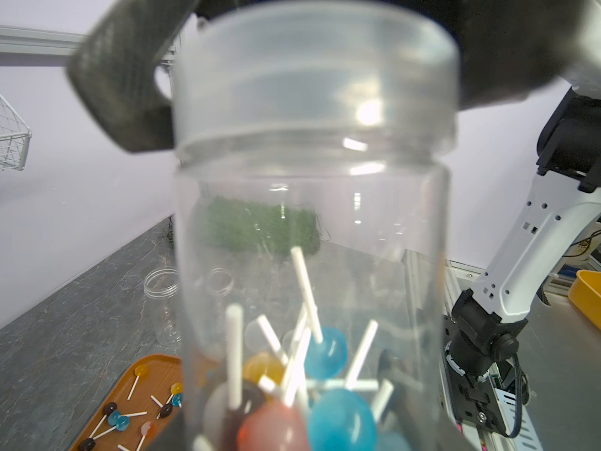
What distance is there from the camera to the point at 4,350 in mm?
395

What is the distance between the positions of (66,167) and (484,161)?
2.939 feet

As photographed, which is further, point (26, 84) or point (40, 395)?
point (26, 84)

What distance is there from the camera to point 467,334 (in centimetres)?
39.2

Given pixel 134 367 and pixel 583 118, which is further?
pixel 134 367

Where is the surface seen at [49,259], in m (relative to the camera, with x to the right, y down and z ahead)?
(-0.483, 0.062, 0.494)

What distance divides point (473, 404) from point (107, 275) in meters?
0.715

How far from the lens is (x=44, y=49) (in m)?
0.399

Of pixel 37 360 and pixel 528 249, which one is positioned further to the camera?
pixel 37 360

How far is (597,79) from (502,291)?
23.4 cm

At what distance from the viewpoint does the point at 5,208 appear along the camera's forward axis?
16.55 inches

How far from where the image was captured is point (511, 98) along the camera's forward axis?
0.061 m

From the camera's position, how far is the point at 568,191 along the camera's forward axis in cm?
26.4

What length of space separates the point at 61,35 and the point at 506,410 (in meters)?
0.919

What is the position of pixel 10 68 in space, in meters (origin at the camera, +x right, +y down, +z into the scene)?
(-0.442, -0.224, 0.389)

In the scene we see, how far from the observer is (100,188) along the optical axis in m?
0.562

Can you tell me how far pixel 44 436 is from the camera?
1.043 feet
